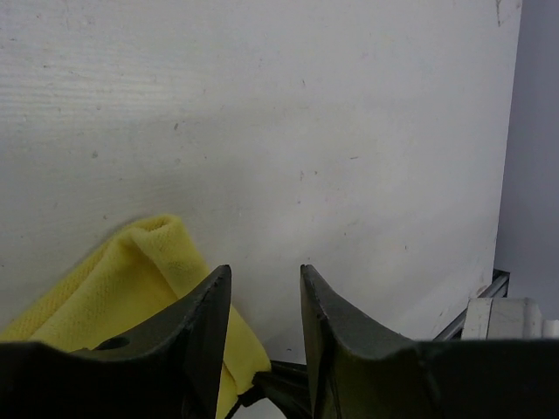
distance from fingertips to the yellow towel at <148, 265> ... 7.4 cm
